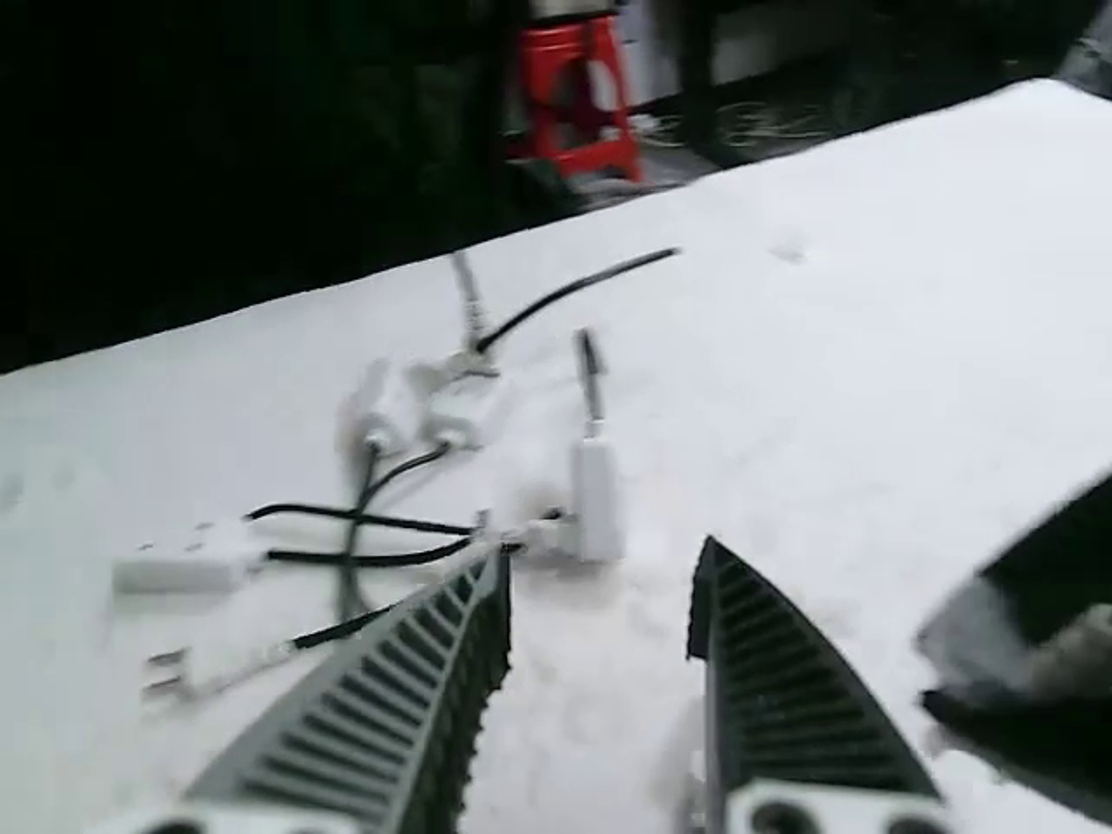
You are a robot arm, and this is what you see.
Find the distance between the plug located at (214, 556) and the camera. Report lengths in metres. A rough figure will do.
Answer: 0.32
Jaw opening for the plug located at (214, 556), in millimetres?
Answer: 25
